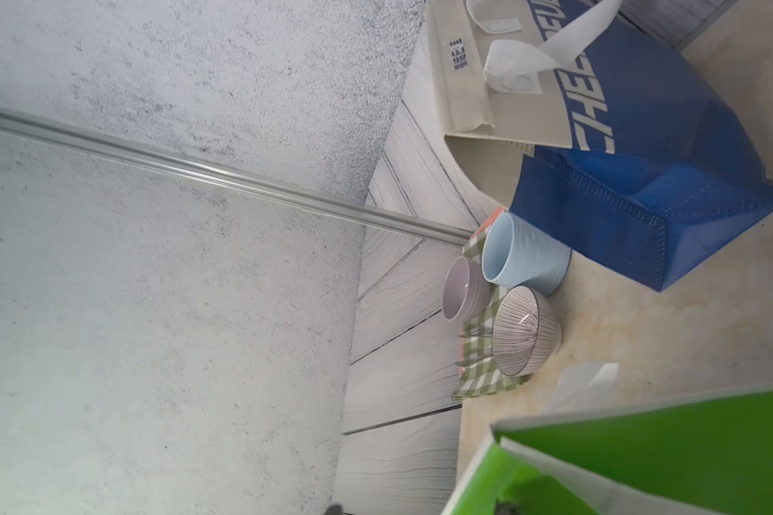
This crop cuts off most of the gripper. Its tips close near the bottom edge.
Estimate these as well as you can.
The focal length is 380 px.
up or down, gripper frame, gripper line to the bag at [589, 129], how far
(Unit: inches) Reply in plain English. Offset is 2.6in up.
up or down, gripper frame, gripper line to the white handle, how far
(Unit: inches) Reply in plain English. Offset is 3.9in up.
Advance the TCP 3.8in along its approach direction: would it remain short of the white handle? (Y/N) Y
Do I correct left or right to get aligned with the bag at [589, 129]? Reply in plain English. I'm going with right.
